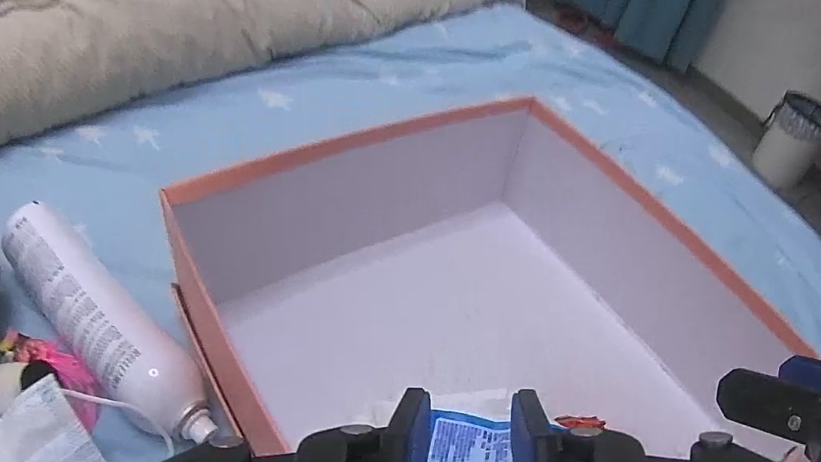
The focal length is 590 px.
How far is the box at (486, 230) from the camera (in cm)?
44.5
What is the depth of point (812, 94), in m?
1.825
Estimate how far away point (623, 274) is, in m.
0.456
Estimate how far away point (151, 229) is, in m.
0.423
